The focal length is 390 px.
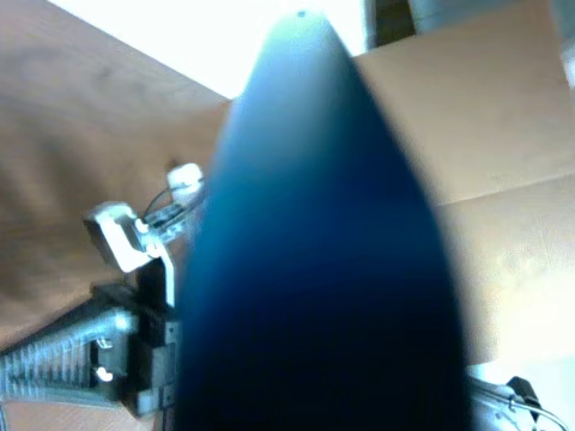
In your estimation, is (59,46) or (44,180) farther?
(59,46)

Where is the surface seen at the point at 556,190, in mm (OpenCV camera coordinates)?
(624, -57, 887)

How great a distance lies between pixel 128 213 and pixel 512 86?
3.027 feet

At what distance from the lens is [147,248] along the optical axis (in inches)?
10.48

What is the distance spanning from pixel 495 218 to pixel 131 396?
0.91 metres

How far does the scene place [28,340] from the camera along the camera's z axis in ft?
0.77

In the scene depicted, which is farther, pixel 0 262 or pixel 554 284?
pixel 554 284

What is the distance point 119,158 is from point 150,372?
0.36 meters

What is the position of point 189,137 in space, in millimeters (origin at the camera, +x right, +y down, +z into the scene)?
(-189, -152, 756)

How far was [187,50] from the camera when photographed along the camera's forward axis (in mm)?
691

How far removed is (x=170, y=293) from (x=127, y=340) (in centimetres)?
4.2

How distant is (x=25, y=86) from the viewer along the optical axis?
0.40 metres

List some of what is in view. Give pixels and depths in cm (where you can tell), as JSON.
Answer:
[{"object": "phone", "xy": [325, 250]}, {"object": "cardboard wall", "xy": [506, 156], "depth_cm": 89.9}]

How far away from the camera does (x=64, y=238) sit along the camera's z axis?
0.40 meters

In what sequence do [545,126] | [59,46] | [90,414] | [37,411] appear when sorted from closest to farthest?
[37,411] → [90,414] → [59,46] → [545,126]

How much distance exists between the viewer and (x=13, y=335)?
32.4 centimetres

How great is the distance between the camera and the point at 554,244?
902 mm

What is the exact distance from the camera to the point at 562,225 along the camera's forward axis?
35.19 inches
